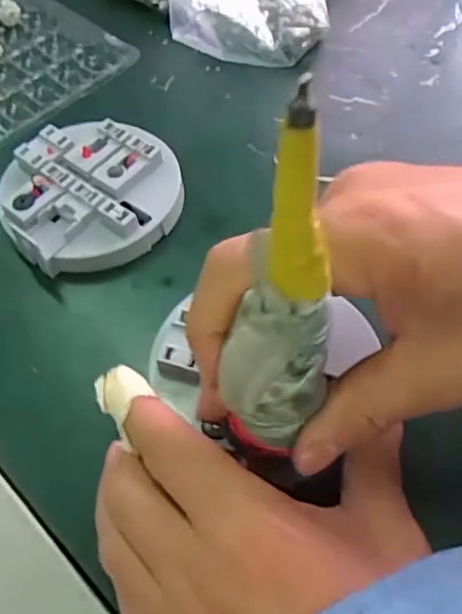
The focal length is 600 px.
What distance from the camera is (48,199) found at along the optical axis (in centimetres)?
31.9

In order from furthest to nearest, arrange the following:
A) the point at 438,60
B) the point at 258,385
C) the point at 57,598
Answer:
the point at 438,60 > the point at 57,598 > the point at 258,385

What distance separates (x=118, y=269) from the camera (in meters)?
0.32

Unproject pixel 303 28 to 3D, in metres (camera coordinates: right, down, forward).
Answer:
(0.049, -0.188, 0.398)

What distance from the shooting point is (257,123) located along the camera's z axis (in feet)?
1.28

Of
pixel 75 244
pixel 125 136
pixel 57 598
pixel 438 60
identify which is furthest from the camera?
pixel 438 60

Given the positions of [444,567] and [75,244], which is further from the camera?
[75,244]

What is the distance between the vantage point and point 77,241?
30.8 centimetres

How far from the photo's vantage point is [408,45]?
0.41 meters

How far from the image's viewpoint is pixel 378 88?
0.39 metres

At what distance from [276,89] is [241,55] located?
33mm

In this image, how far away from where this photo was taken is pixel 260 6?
38.7 cm

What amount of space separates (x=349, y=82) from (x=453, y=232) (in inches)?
9.95

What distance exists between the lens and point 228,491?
0.19 metres

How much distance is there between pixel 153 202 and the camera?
1.059 feet

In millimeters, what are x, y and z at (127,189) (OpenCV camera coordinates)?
(-57, -65, 325)

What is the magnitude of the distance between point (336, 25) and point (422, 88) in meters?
0.08

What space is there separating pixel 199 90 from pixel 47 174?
0.13 m

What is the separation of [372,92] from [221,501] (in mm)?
297

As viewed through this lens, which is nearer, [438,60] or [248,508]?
[248,508]

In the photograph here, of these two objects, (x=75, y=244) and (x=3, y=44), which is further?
(x=3, y=44)

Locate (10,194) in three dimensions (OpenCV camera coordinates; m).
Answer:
(-0.123, -0.063, 0.326)

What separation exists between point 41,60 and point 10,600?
1.145ft
